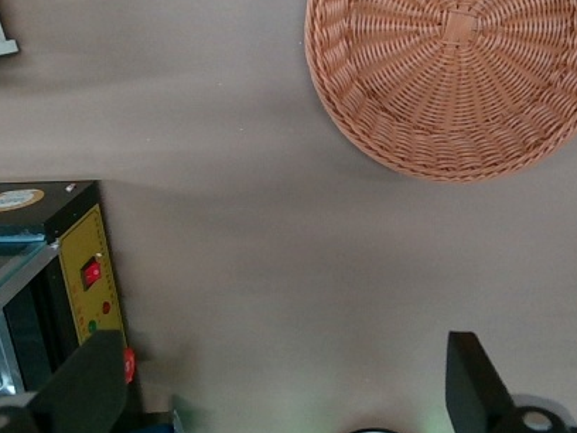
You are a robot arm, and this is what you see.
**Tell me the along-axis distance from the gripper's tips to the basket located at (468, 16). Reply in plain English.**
The approach-axis offset between the TCP and the basket located at (468, 16) is 0.393 m.

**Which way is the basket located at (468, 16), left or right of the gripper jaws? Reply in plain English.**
Relative to the end effector, the basket located at (468, 16) falls on the right.

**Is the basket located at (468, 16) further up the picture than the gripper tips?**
Yes.

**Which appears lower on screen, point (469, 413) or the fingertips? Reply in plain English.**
In the image, point (469, 413) appears lower than the fingertips.

